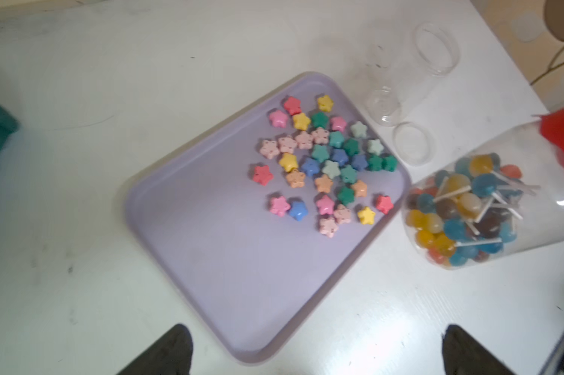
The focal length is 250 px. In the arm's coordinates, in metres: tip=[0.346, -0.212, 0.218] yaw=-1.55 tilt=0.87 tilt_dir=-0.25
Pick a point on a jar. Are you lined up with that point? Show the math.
Jar: pixel (537, 213)
Spot straight below the gripper: (263, 311)
Offset right in the picture ~ 0.152 m
Offset up in the picture ~ 0.061 m
Picture right, in the arm's axes = (cos(yaw), sin(yaw)) = (cos(-1.55), sin(-1.55)) = (0.021, -1.000)
Picture up, in the arm's axes = (-sin(yaw), cos(yaw)) = (1.000, 0.021)
Move = offset right * picture right + offset up * picture up = 0.152 * (0.021, -1.000) + 0.061 * (1.000, 0.021) = (0.064, -0.151) m
Target = tip + move = (0.346, -0.212) + (0.064, -0.151) = (0.410, -0.363) m
Length of the move = sqrt(0.064**2 + (-0.151)**2) = 0.164 m
Lined up (within 0.02 m)? 0.164 >= 0.02, so no
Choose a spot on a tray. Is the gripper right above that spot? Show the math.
Tray: pixel (200, 252)
Spot straight below the gripper: (263, 311)
Offset right in the picture ~ -0.070 m
Offset up in the picture ~ 0.056 m
Picture right, in the arm's axes = (cos(yaw), sin(yaw)) = (cos(-1.55), sin(-1.55)) = (0.021, -1.000)
Picture up, in the arm's axes = (-sin(yaw), cos(yaw)) = (1.000, 0.021)
Move = offset right * picture right + offset up * picture up = -0.070 * (0.021, -1.000) + 0.056 * (1.000, 0.021) = (0.055, 0.071) m
Target = tip + move = (0.346, -0.212) + (0.055, 0.071) = (0.401, -0.141) m
Length of the move = sqrt(0.055**2 + 0.071**2) = 0.090 m
Lined up (within 0.02 m)? 0.090 >= 0.02, so no
